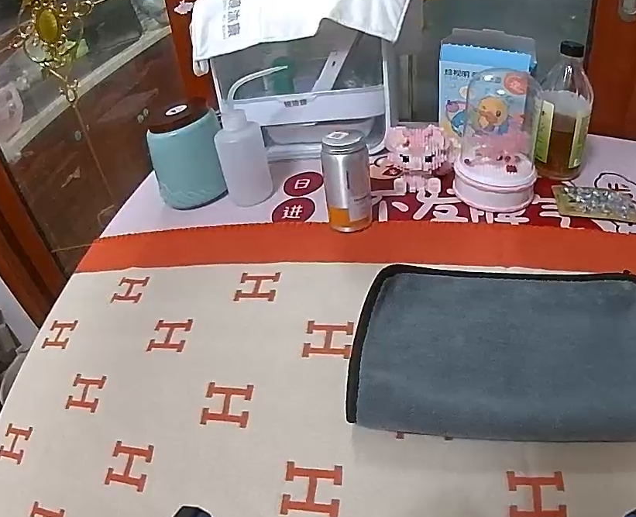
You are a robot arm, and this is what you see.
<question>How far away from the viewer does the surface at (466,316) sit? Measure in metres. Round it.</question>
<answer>Roughly 0.43 m</answer>
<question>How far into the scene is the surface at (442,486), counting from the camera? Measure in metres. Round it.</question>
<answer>Roughly 0.32 m</answer>
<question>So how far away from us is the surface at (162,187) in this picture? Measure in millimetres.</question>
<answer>Roughly 660 mm</answer>
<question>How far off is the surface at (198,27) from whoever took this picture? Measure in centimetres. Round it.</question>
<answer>Roughly 60 cm</answer>
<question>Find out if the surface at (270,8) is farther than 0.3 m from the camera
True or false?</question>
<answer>True</answer>
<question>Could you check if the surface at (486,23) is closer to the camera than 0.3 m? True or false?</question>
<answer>False</answer>
